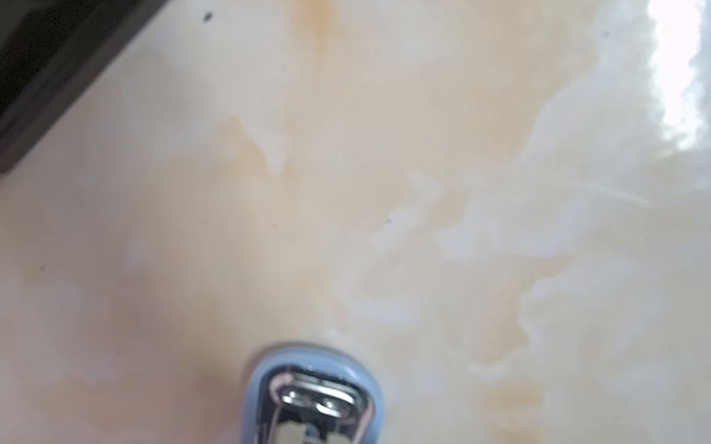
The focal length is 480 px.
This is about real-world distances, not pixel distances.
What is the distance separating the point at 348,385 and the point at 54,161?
0.235ft

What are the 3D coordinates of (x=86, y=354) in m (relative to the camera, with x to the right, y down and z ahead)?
(-0.062, 0.029, 0.100)

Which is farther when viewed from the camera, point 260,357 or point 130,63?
point 260,357

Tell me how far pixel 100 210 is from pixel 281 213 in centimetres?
3.7

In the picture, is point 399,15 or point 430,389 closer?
point 399,15

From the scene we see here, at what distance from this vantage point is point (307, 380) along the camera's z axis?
97mm

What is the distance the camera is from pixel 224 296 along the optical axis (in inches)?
3.72

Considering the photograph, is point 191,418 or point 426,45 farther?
point 191,418

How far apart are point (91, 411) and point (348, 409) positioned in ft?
0.21

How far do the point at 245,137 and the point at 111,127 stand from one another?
0.084 feet

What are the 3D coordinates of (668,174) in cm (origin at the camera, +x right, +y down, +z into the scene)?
(4.8, -0.7, 8.6)

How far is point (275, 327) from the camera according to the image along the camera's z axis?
9.7cm

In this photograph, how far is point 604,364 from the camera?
0.10 meters

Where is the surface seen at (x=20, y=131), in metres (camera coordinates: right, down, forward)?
(-0.061, -0.015, 0.077)

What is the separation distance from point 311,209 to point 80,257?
0.05 meters

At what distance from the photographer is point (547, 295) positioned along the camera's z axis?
0.308 feet

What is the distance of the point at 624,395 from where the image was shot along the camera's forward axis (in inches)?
4.01

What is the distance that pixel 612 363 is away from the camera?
0.325ft

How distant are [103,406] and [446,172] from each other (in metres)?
0.09

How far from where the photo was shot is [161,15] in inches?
2.97

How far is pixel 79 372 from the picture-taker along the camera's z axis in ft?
0.34
